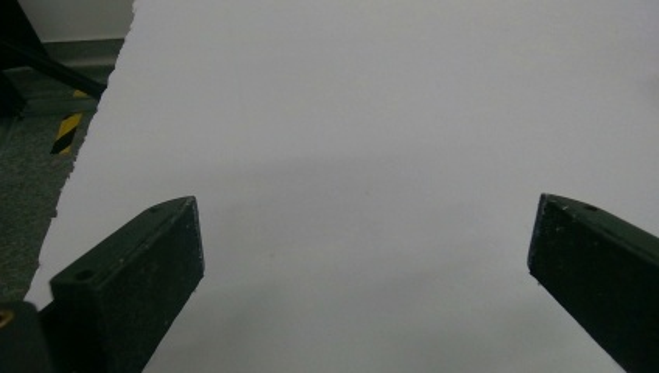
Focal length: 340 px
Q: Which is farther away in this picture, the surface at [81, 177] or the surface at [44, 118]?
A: The more distant is the surface at [44, 118].
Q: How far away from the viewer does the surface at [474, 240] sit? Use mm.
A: 156 mm from the camera.
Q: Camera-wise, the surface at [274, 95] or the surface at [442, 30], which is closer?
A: The surface at [274, 95], it seems.
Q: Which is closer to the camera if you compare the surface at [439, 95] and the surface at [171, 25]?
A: The surface at [439, 95] is the nearer one.
